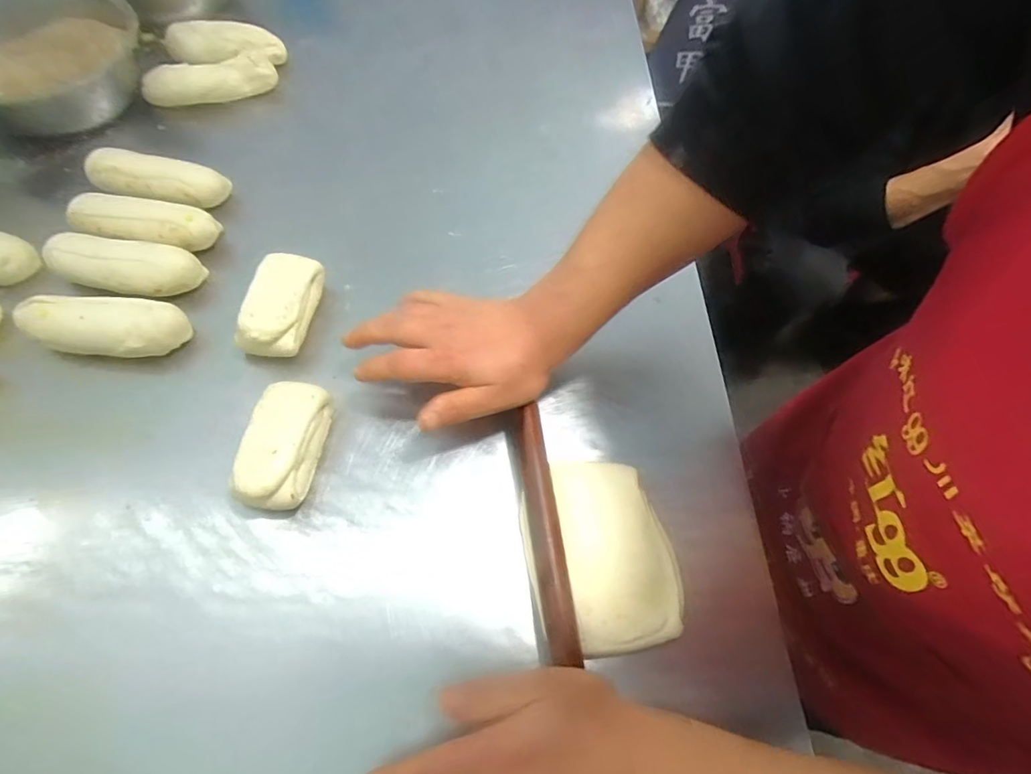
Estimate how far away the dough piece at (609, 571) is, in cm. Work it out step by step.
Endpoints: (600, 461), (632, 653)
Physical span ≈ 14.4 cm
Span in the image = √((632 - 600)² + (653 - 461)²) = 195 px
Focal length ≈ 520 px
Depth = focal length · physical span / span in the image = 520 · 14.4 / 195 = 38.4 cm
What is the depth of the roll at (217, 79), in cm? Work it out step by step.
Endpoints: (140, 91), (277, 72)
Physical span ≈ 15.7 cm
Span in the image = √((277 - 140)² + (91 - 72)²) = 138 px
Depth = focal length · physical span / span in the image = 520 · 15.7 / 138 = 59.2 cm
